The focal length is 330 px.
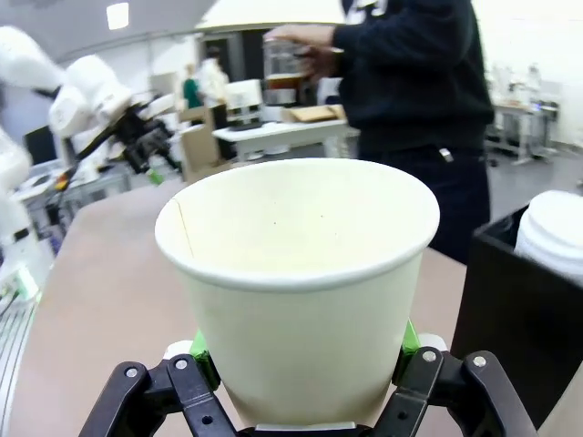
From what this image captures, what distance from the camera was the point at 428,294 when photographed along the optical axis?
36.9cm

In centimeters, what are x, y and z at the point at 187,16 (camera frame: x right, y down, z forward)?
(-178.0, -357.4, 467.8)

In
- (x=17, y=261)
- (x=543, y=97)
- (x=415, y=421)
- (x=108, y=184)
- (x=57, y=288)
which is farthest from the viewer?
(x=543, y=97)

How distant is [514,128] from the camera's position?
4.288m

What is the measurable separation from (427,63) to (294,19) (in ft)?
23.046

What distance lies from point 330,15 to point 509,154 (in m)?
4.790

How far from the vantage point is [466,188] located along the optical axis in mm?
544

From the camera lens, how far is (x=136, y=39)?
517.9 cm

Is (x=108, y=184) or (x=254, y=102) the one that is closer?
(x=108, y=184)

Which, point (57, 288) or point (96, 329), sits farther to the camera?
point (57, 288)

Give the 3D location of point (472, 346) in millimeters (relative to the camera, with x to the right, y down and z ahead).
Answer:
(142, 95, 223)

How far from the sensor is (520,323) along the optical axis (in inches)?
6.95

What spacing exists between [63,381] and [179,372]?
0.327 metres

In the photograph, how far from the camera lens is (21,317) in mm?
625

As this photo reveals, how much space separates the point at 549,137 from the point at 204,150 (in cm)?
549.4

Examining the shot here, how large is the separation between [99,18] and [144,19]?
2.864 ft

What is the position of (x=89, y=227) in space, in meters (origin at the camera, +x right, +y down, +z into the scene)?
(-0.525, 0.002, 0.754)

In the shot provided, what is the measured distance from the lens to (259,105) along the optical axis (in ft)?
17.800

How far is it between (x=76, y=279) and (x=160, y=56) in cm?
648.8

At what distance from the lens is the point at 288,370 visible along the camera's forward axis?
0.080 metres

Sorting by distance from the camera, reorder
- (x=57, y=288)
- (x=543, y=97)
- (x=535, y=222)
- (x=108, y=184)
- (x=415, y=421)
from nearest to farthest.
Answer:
1. (x=415, y=421)
2. (x=535, y=222)
3. (x=57, y=288)
4. (x=108, y=184)
5. (x=543, y=97)

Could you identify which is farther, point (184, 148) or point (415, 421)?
point (184, 148)

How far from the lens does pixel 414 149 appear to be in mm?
555
